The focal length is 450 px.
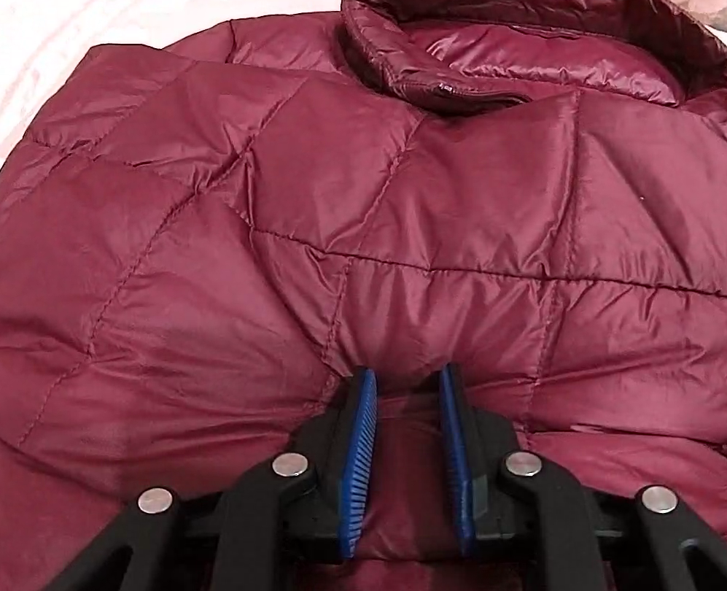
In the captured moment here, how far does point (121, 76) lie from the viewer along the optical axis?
0.536ft

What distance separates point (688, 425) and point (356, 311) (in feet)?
0.328

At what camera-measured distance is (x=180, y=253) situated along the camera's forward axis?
124 mm

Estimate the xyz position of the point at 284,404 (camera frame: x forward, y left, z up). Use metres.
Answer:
(0.113, 0.021, -0.028)

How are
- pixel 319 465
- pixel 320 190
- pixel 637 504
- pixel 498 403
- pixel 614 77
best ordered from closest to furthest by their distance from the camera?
pixel 637 504 → pixel 319 465 → pixel 498 403 → pixel 320 190 → pixel 614 77

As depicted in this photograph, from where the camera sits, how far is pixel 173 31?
0.269 m

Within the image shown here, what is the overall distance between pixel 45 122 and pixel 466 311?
17.7 cm

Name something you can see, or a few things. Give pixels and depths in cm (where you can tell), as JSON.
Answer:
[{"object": "maroon quilted jacket", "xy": [480, 242], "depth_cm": 12.3}, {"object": "pink blanket", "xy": [4, 67]}]

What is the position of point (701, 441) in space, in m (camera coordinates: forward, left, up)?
(0.096, -0.095, -0.044)

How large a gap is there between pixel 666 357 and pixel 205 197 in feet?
0.480

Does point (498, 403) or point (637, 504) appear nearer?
point (637, 504)

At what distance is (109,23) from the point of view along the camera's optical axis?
276 mm

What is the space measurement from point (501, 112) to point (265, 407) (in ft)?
0.430

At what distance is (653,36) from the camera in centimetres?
20.5

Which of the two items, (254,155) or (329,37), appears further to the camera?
(329,37)

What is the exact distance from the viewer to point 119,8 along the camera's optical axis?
0.286 metres

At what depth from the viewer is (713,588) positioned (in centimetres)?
4.3

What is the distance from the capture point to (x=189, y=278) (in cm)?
12.0
